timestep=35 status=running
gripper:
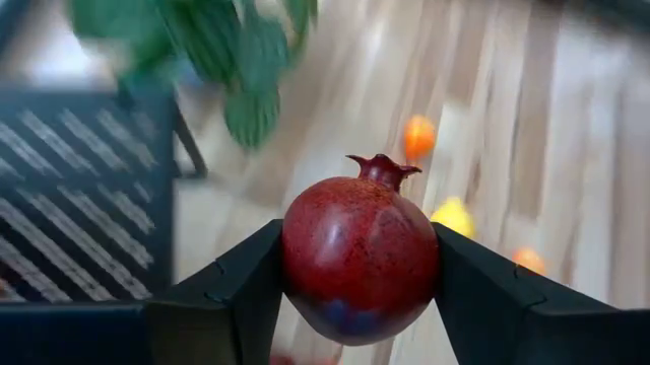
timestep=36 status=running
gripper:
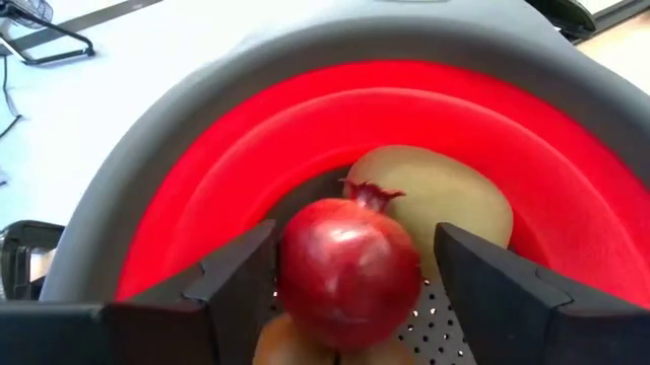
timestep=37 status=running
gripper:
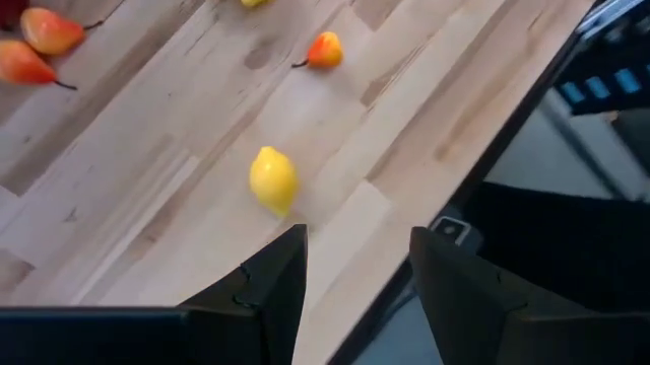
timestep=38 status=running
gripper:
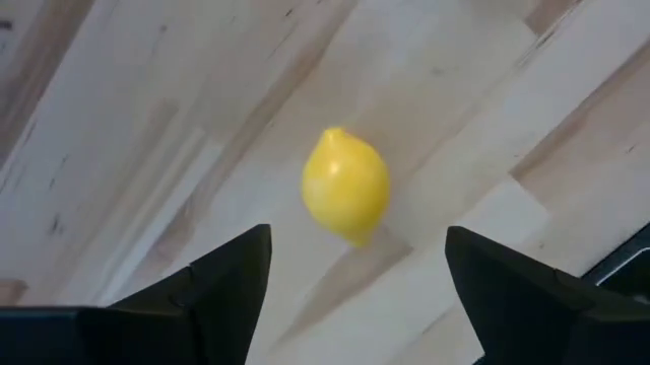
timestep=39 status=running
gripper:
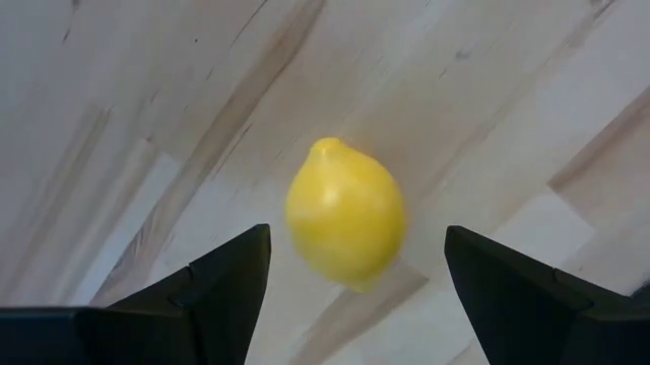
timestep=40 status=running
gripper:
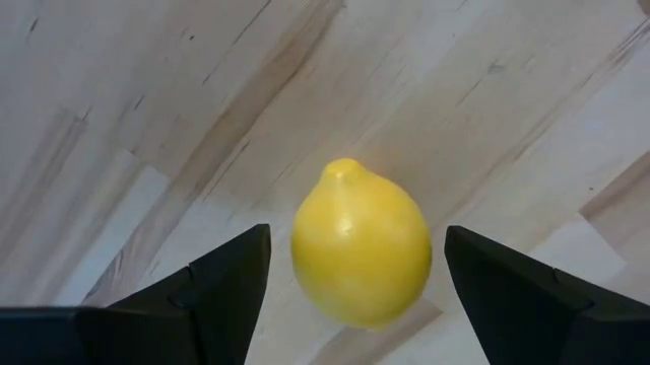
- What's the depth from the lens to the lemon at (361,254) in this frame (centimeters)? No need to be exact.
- Around 9 cm.
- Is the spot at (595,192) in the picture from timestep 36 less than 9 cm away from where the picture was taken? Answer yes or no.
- No.
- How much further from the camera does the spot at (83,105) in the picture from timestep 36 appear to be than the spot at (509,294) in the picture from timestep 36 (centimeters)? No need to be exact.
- Around 120 cm.
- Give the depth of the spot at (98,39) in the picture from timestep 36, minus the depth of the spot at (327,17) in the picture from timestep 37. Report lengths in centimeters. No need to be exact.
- 104 cm.
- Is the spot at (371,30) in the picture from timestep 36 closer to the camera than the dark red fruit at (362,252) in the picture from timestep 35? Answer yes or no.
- No.
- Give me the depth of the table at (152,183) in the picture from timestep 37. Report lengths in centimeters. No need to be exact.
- Around 29 cm.
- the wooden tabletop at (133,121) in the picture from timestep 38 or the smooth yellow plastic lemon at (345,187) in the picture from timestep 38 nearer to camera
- The smooth yellow plastic lemon.
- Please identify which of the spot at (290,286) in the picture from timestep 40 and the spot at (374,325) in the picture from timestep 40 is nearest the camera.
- The spot at (374,325) in the picture from timestep 40.
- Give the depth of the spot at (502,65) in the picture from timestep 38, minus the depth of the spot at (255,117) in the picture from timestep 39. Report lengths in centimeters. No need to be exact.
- 4 cm.
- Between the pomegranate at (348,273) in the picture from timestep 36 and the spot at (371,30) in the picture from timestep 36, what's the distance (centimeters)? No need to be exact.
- Around 8 cm.
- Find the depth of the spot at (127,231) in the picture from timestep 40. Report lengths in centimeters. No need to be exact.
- Around 12 cm.
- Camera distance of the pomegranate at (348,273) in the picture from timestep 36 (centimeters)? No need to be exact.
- Around 9 cm.
